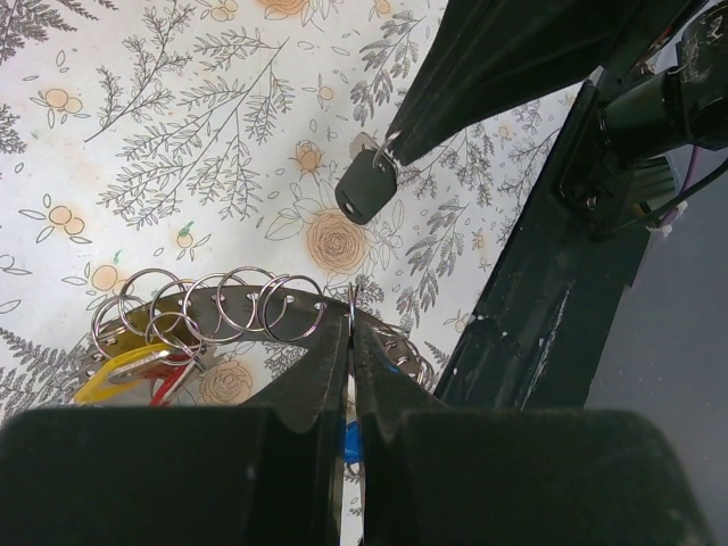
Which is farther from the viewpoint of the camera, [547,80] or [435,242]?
[435,242]

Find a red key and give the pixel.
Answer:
[171,381]

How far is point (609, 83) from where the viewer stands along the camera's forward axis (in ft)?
1.33

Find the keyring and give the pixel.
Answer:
(245, 302)

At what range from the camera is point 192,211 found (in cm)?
24.3

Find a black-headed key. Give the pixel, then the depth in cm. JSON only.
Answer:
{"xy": [366, 191], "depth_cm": 17.3}

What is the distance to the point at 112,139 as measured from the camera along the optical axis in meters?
0.23

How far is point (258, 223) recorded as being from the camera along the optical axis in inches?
10.13

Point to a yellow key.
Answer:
[117, 362]

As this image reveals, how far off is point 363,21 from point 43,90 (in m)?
0.20

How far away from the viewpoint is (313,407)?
78 millimetres

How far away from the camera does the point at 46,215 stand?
214 mm

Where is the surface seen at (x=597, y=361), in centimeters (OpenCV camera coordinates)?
(19.5, 6.7, 35.6)

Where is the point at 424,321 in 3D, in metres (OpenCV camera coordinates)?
(0.046, 0.029, 0.294)

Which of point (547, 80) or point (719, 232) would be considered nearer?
point (547, 80)

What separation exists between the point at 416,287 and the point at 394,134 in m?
0.15

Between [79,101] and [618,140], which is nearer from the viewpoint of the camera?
[79,101]

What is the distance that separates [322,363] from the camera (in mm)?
104

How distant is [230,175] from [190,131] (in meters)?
0.03

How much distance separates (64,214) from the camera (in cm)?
21.7

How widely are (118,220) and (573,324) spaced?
32.6 cm

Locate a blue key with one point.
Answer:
(350,438)
